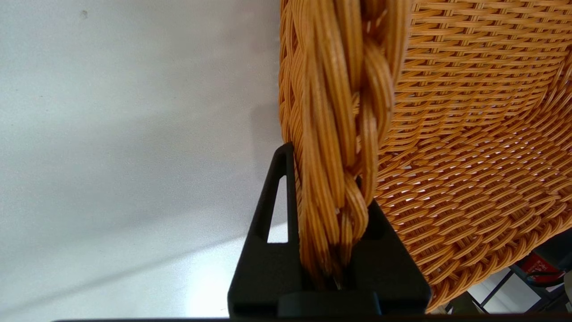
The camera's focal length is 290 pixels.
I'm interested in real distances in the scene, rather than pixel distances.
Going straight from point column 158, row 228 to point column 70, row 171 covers 6.4 centimeters.
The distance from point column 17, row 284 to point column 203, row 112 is 15.1 centimeters.
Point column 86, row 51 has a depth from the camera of 12.1 centimeters.
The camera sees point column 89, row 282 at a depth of 19.2 centimeters.
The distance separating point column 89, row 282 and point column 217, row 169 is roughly 11.7 centimeters.
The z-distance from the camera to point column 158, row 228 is 19.1 centimeters.
